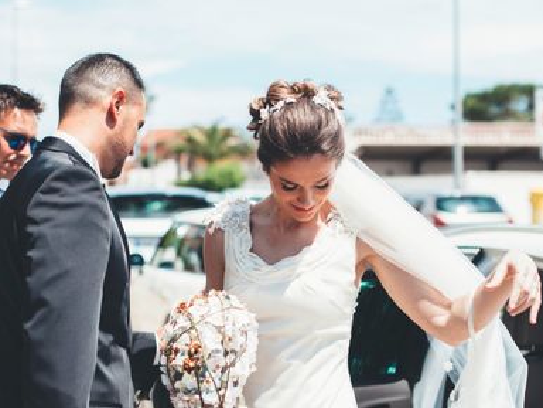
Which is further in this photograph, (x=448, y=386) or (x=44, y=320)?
(x=448, y=386)

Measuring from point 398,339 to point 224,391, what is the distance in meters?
1.10

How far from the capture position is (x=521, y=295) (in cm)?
234

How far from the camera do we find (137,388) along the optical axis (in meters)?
2.67

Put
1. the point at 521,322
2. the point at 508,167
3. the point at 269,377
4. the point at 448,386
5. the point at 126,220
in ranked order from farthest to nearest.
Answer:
the point at 508,167 → the point at 126,220 → the point at 521,322 → the point at 448,386 → the point at 269,377

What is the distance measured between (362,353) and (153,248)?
28.6 feet

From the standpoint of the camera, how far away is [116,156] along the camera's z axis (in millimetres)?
2414

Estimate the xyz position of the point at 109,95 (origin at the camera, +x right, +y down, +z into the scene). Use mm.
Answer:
(-404, -270, 2409)

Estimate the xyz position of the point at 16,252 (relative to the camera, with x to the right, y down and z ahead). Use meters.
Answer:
(-0.59, 0.11, 2.21)

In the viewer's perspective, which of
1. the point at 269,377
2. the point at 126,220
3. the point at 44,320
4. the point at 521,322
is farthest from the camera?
the point at 126,220

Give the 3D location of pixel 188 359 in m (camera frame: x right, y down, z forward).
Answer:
(-0.21, 0.39, 2.41)

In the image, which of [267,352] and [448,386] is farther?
[448,386]

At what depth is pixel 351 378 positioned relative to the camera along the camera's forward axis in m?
3.30

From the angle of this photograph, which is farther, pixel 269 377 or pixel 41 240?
pixel 269 377

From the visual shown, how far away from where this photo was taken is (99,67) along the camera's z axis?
7.95 ft

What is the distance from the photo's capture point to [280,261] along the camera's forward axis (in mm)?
2718

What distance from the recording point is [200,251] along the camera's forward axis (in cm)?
837

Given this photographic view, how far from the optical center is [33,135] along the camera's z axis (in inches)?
141

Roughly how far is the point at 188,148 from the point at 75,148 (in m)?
66.4

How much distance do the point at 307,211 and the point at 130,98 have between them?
1.95ft

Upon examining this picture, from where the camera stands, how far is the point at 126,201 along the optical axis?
41.7 feet

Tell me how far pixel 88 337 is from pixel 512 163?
40.5m

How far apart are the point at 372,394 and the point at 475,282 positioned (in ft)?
2.15
